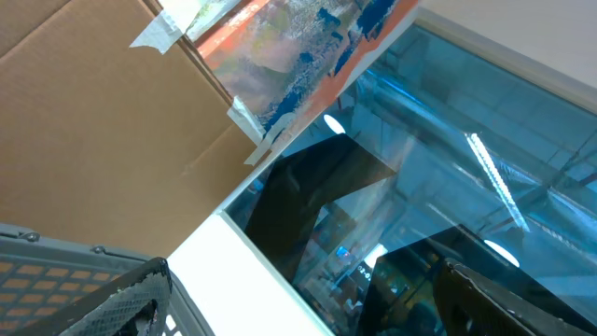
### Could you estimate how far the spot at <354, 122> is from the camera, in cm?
Its depth is about 100.0 cm.

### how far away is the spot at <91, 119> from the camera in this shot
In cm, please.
Looks like 46.8 cm.

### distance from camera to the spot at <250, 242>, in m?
I'd estimate 0.859 m.

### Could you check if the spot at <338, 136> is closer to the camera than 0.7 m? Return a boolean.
False

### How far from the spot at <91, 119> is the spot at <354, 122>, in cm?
About 73.5 cm apart.

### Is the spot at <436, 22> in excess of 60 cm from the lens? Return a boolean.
True

